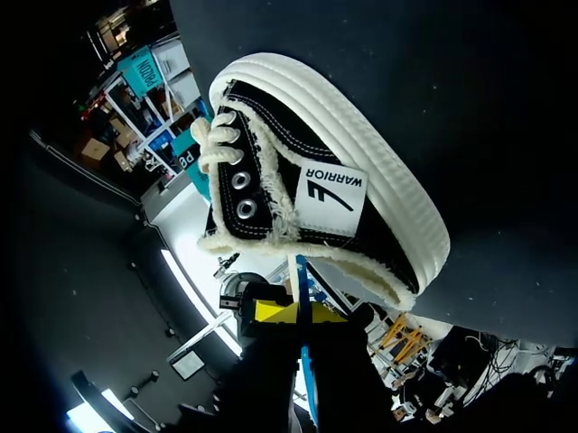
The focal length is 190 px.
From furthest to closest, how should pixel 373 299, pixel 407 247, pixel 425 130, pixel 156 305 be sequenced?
pixel 156 305 > pixel 373 299 > pixel 407 247 > pixel 425 130

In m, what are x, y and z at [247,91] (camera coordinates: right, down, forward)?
(-0.036, -0.094, 0.100)

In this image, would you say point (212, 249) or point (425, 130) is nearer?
point (425, 130)

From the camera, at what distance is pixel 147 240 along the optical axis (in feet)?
9.36

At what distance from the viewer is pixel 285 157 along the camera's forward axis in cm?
10.0

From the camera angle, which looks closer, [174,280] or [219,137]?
[219,137]

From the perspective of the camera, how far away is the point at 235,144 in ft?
0.35

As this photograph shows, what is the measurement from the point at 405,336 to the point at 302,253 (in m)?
3.27

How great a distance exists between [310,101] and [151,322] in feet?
11.86

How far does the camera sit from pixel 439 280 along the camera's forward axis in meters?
0.13

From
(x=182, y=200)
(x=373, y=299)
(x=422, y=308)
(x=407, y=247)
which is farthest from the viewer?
(x=182, y=200)

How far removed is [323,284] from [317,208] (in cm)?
134.1

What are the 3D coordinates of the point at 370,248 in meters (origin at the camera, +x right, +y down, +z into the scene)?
(0.036, 0.010, 0.093)

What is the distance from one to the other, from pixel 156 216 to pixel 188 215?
2.469ft

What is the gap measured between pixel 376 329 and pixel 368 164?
3838 millimetres

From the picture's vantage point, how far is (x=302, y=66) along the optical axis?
92 millimetres

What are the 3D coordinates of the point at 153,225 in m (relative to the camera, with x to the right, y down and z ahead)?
(-2.976, -0.094, 2.992)

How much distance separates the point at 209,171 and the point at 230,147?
0.02m

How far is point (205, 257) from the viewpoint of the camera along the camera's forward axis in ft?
9.96

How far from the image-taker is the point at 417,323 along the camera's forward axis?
2.16m

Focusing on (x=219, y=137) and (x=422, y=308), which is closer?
(x=219, y=137)

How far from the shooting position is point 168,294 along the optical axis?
265.6 centimetres

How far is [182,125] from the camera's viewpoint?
2.19 meters
